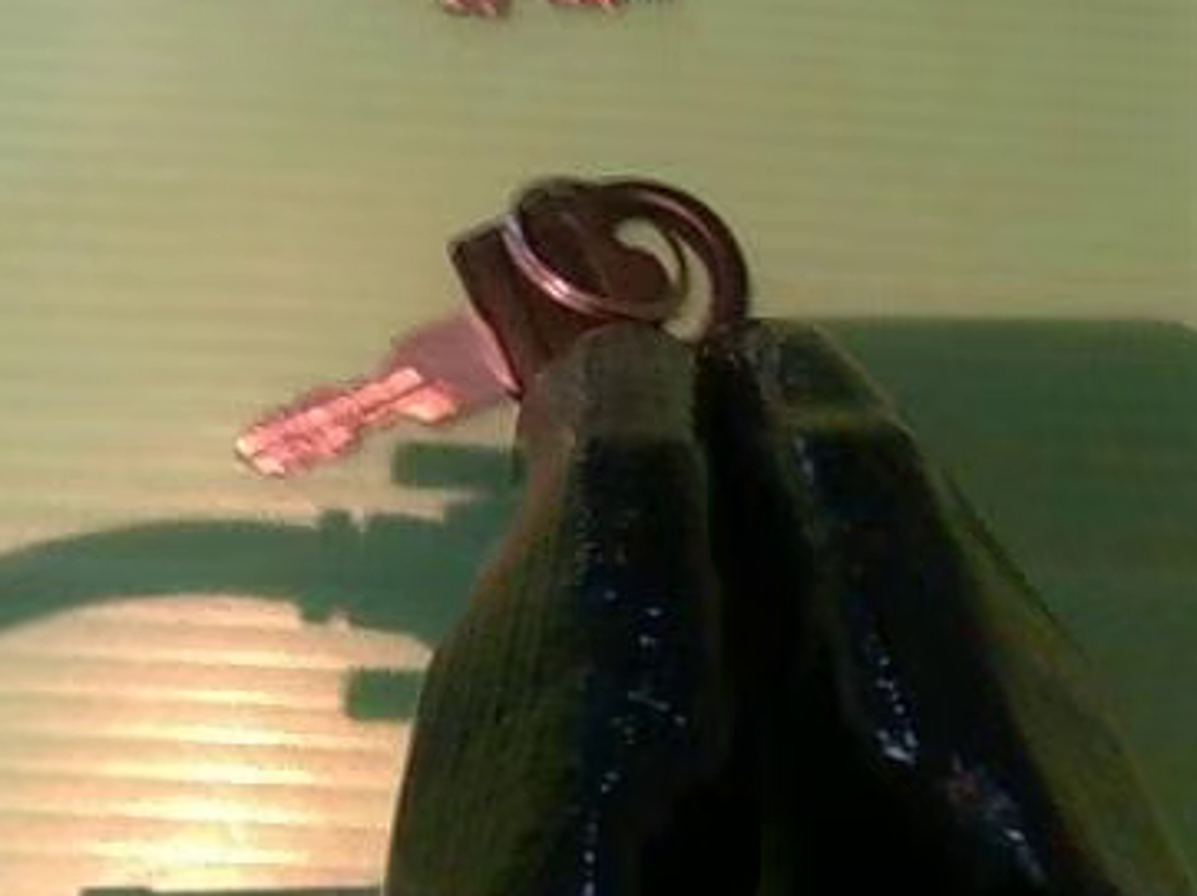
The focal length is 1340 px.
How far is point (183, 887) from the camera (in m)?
0.099
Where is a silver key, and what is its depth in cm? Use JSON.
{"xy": [444, 371], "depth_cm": 11.2}
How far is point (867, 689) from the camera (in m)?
0.063
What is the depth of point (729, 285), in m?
0.116
